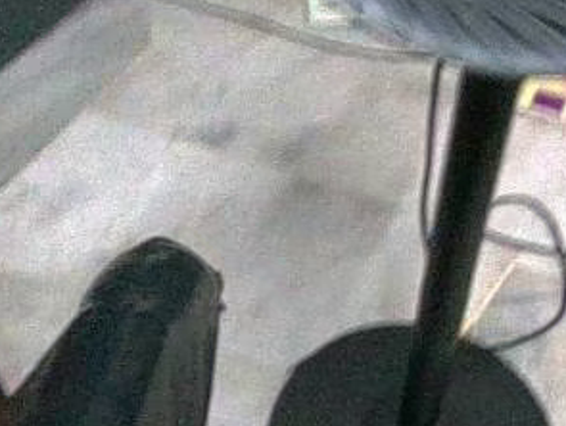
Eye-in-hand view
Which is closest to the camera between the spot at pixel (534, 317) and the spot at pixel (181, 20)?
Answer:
Closer: the spot at pixel (534, 317)
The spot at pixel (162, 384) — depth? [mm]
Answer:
70 mm from the camera.
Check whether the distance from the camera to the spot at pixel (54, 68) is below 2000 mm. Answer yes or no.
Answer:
yes
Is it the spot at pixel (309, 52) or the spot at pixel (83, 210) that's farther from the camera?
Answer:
The more distant is the spot at pixel (309, 52).
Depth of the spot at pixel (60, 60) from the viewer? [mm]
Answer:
Close to 1173 mm.
